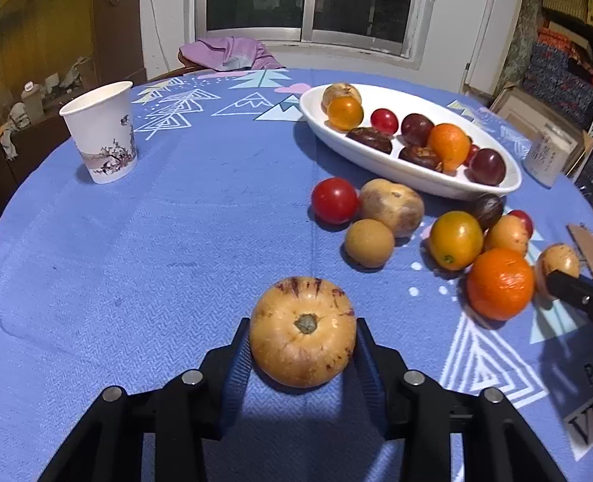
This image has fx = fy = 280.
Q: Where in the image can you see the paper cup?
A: (101,133)
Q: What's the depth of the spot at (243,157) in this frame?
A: 9 in
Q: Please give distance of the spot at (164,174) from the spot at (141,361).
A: 6 in
